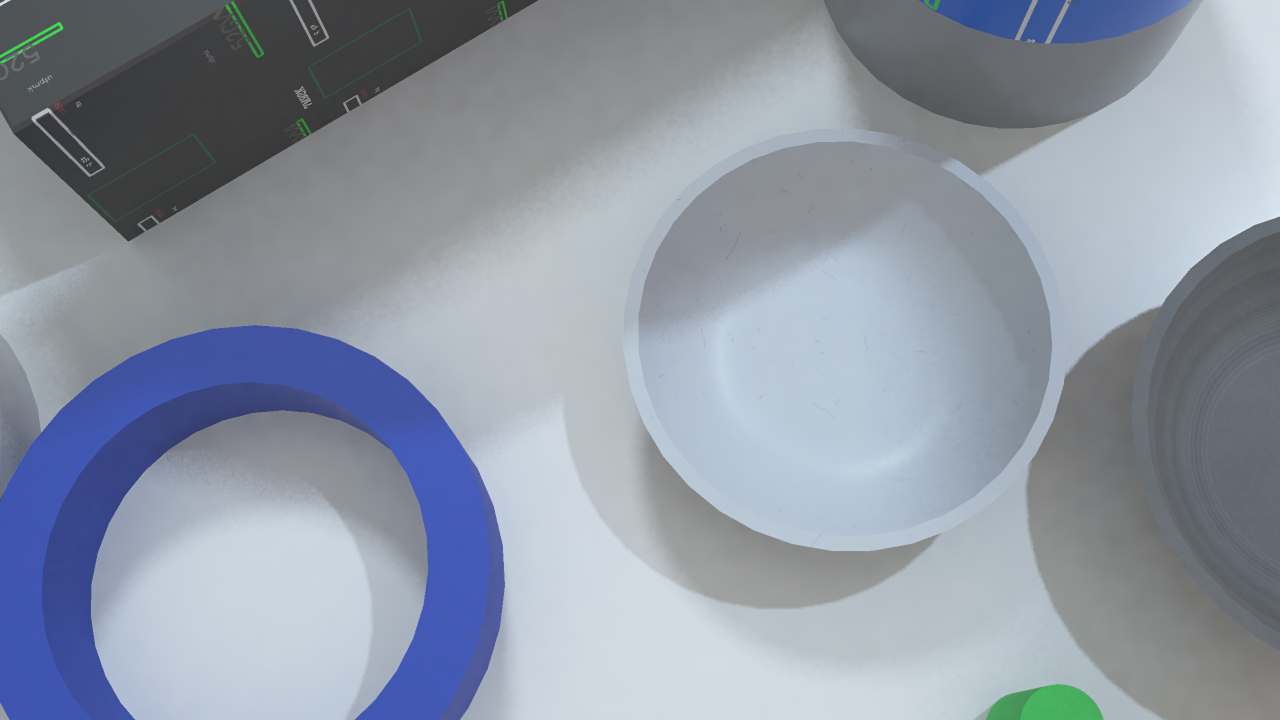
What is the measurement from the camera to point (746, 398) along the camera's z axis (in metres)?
0.30

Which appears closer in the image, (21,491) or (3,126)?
(21,491)

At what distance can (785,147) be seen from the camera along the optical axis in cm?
30.0

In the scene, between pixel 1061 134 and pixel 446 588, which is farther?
pixel 1061 134

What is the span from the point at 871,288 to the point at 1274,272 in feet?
0.27

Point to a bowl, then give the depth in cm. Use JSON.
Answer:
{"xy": [845, 339], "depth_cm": 30.8}

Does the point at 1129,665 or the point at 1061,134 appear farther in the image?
the point at 1061,134

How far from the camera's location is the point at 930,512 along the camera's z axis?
0.28 meters

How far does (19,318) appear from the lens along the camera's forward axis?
0.32m

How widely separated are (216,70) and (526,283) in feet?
0.26

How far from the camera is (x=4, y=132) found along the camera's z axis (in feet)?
1.09

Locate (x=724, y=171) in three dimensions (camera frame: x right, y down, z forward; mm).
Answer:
(18, -40, 299)

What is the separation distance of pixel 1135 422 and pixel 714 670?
3.85 inches

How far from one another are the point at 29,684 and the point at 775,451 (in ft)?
0.51

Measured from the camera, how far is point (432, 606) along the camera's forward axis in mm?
275

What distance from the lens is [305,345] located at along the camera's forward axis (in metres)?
0.29

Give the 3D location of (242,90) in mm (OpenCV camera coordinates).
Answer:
(-83, -56, 298)

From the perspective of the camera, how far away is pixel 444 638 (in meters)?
0.27
